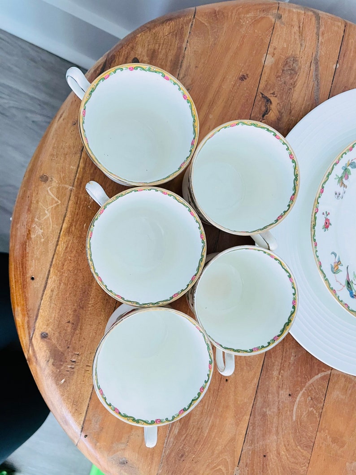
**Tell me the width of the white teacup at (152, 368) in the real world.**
approximately 85 mm

